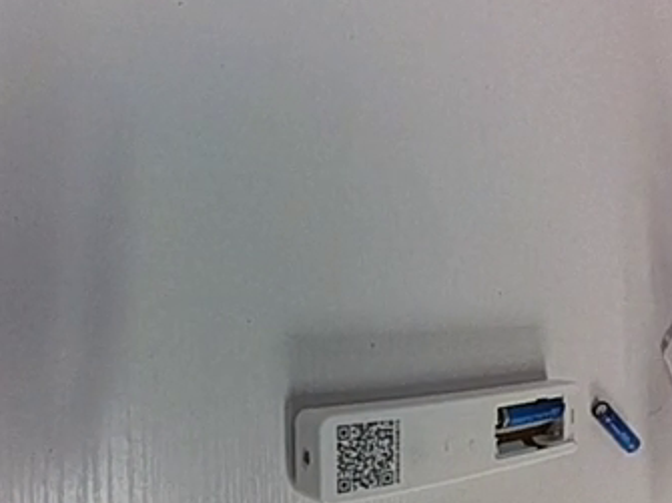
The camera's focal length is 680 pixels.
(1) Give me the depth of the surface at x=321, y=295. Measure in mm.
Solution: 268 millimeters
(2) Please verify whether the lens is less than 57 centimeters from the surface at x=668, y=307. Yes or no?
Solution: Yes
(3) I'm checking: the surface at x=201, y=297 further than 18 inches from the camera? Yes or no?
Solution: No
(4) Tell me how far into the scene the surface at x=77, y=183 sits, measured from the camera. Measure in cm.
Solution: 22.1 centimeters
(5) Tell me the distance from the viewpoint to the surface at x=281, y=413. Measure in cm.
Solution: 25.3 centimeters
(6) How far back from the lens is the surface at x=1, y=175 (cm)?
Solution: 20.7 centimeters
